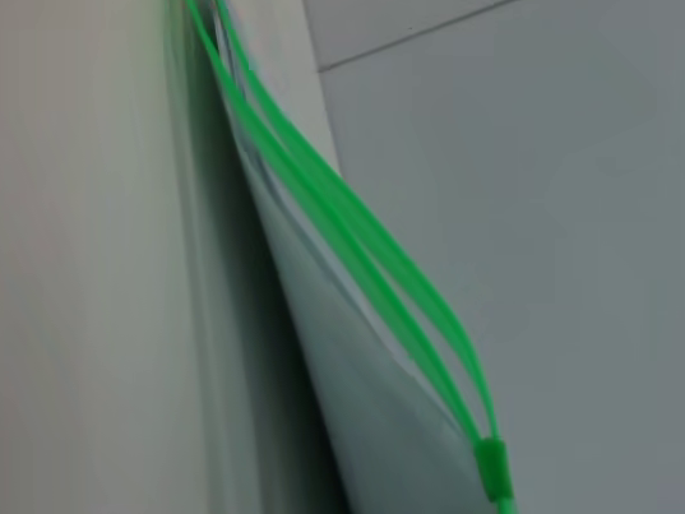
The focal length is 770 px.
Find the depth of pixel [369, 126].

519 mm

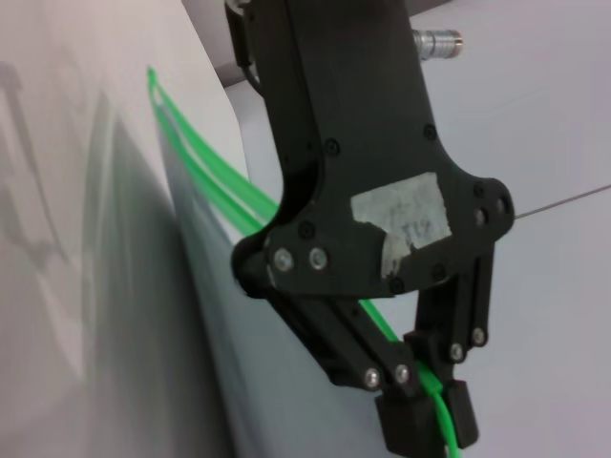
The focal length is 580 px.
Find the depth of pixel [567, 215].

531 mm

